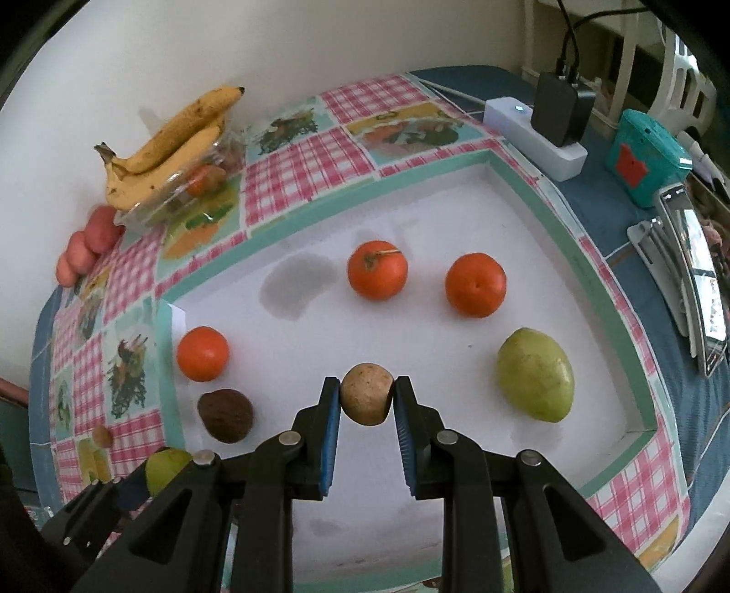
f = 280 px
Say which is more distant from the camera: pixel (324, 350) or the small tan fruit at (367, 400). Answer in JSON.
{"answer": "pixel (324, 350)"}
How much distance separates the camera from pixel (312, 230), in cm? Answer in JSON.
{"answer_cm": 19.5}
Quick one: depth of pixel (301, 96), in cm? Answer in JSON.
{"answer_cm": 31.8}
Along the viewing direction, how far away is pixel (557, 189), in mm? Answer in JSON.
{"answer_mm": 179}
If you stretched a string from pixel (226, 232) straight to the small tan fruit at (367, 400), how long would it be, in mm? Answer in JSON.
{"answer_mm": 209}
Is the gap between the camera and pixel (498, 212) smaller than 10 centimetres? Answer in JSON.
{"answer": false}
